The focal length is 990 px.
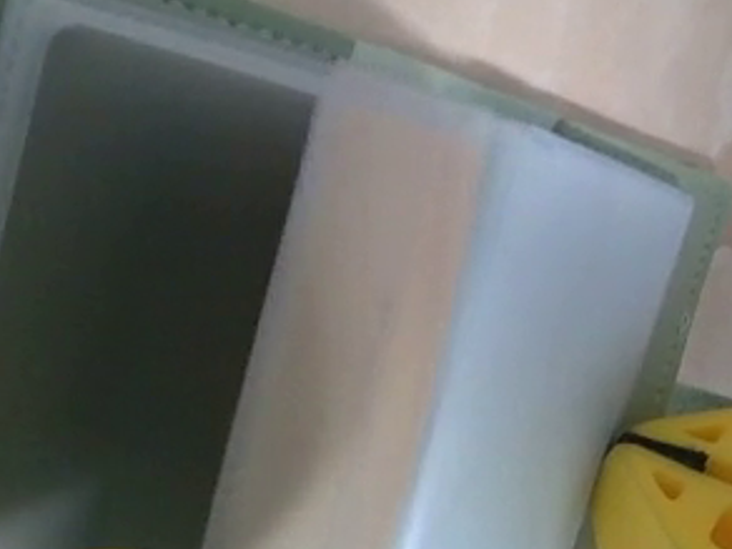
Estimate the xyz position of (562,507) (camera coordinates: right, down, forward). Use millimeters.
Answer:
(35, 41, 178)

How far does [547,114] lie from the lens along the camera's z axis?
0.511 feet

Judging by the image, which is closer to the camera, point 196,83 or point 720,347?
point 196,83

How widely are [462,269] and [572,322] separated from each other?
0.105 ft

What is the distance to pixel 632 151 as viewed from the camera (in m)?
0.17

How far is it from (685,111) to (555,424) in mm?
63

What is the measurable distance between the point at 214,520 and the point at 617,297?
0.08 meters

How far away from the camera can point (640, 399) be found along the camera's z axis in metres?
0.19

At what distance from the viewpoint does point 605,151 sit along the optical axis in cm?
16.9

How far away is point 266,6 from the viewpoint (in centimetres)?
11.7

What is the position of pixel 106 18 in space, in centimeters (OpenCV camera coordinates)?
(-2.8, -2.7, 10.3)

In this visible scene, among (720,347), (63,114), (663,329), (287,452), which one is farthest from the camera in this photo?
(720,347)

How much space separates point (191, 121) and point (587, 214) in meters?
0.07

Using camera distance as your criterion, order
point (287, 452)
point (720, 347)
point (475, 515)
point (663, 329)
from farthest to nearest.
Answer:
1. point (720, 347)
2. point (663, 329)
3. point (475, 515)
4. point (287, 452)

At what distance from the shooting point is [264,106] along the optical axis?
11.8cm

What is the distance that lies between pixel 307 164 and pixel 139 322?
29mm

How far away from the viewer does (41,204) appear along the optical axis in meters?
0.10

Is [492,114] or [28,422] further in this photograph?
[492,114]

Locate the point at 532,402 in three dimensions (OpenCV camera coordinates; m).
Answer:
(0.026, 0.020, 0.160)

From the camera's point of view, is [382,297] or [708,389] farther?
[708,389]

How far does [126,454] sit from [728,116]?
13.5 centimetres

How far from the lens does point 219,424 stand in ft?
0.41

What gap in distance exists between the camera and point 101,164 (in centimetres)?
10.6
